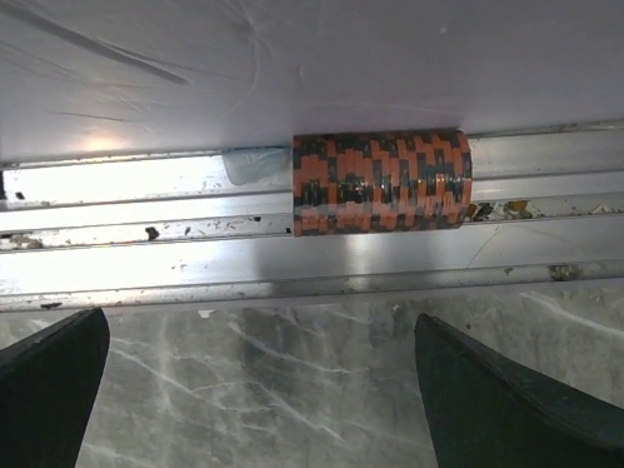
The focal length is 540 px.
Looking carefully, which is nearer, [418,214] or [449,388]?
[449,388]

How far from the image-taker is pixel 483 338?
0.761ft

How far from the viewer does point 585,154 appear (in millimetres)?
247

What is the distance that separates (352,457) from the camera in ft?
0.77

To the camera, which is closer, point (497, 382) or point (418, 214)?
point (497, 382)

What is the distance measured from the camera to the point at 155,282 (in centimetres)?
24.2

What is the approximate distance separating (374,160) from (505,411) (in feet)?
0.42

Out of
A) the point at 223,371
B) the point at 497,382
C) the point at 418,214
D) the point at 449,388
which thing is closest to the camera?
the point at 497,382

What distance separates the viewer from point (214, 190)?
24.7 cm

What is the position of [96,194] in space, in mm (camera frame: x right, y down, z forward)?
(-101, -18, 248)

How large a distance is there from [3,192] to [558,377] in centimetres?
26.8

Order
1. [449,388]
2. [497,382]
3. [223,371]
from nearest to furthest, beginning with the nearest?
[497,382] → [449,388] → [223,371]

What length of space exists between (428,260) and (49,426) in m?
0.17

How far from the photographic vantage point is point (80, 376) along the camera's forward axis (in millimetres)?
126

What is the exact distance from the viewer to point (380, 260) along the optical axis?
24.0 cm

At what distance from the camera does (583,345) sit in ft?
0.77

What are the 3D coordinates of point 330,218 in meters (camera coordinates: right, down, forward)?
(0.007, -0.006, 0.207)

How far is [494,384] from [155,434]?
0.592 feet

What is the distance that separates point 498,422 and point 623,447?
1.25 inches

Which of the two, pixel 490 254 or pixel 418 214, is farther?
pixel 490 254

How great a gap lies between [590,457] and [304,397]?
17.5 centimetres

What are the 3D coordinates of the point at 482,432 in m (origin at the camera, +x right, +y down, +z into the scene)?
(0.032, 0.037, 0.101)

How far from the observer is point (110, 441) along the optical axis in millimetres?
231
